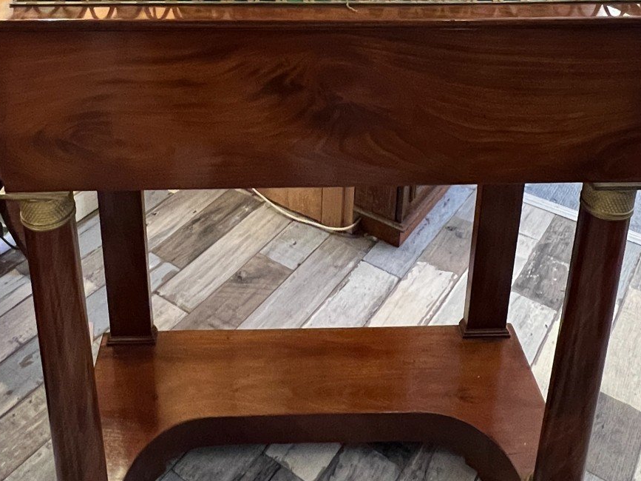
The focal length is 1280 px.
By how much does the camera's distance to the spot at (528,249) exceed its distance to the lower shelf @ (319,397)? -> approx. 0.58 m
How much distance separates the camera from the polished wood top? -> approx. 1.27 m
Does the turned column leg @ (74,405) fall at a range of less than 0.8 m from the camera? -> no
How far is the spot at (202,72) from where the picture was taken? -> approx. 1.29 m
Find the depth of the spot at (407,140). -> approx. 1.34 m
Distance of the spot at (233,38) from the lens? -> approx. 1.28 m
